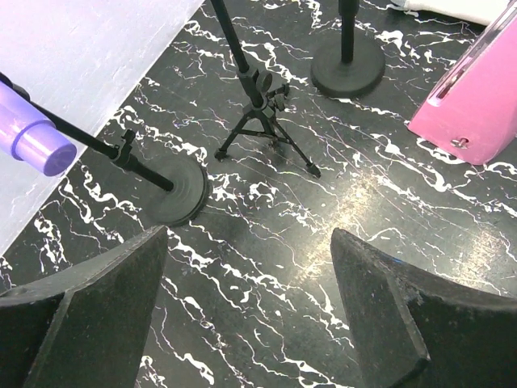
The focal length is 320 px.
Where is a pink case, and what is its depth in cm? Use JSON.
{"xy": [467, 116], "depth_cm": 34.7}
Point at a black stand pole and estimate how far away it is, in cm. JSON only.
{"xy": [347, 73], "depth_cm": 47.0}
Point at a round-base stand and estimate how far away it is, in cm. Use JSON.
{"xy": [173, 208], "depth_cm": 47.3}
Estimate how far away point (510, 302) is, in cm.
6.4
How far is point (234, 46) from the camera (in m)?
0.30
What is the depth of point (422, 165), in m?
0.42
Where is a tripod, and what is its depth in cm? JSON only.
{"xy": [255, 81], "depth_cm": 33.6}
